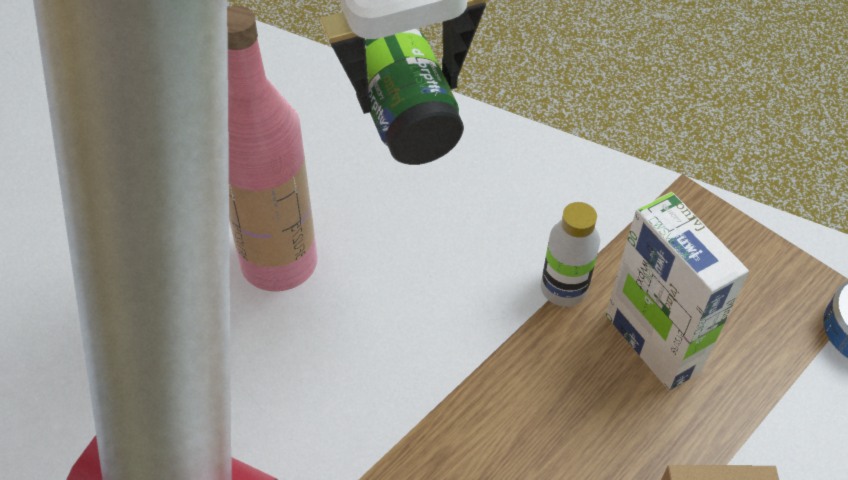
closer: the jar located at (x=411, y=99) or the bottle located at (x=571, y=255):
the jar
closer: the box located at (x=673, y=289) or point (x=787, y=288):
the box located at (x=673, y=289)
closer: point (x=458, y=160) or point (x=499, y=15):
point (x=458, y=160)
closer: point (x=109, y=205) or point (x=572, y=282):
point (x=109, y=205)
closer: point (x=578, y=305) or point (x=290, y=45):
point (x=578, y=305)
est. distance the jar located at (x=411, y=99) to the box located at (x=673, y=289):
26.3 centimetres
